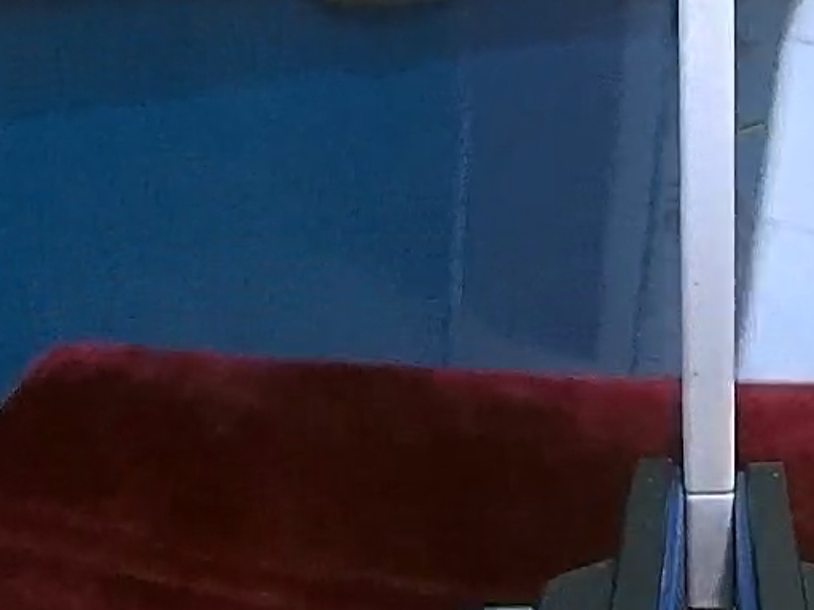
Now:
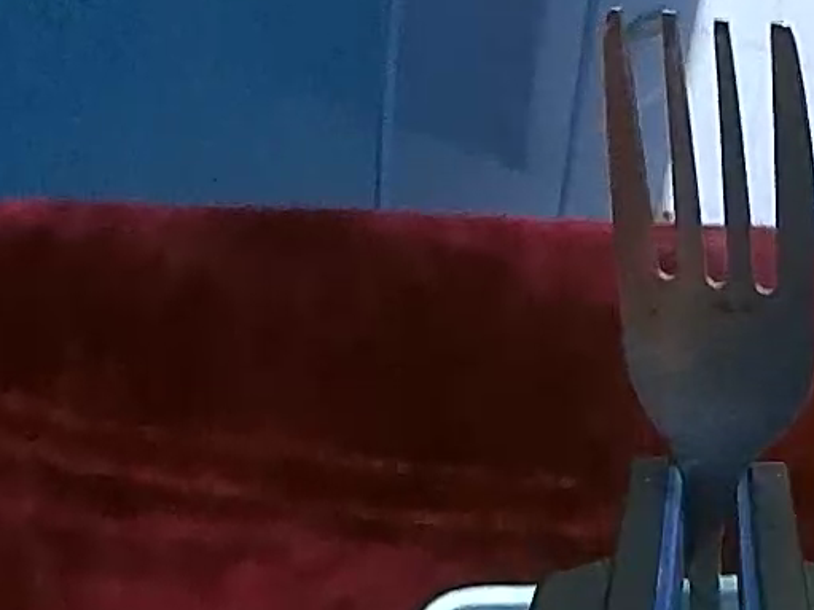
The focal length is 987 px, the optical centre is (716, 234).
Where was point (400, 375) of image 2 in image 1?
[452, 510]
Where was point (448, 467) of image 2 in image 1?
[495, 591]
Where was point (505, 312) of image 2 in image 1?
[557, 458]
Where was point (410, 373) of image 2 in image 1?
[462, 509]
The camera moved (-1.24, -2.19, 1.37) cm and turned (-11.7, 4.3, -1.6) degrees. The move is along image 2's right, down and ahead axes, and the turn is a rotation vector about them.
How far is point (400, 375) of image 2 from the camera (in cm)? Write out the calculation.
In image 1: (452, 510)
Lens distortion: too large to triangulate
Depth ≈ 32.1 cm
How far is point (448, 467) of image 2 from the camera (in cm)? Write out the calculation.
In image 1: (495, 591)
Lens distortion: too large to triangulate
Depth ≈ 28.7 cm
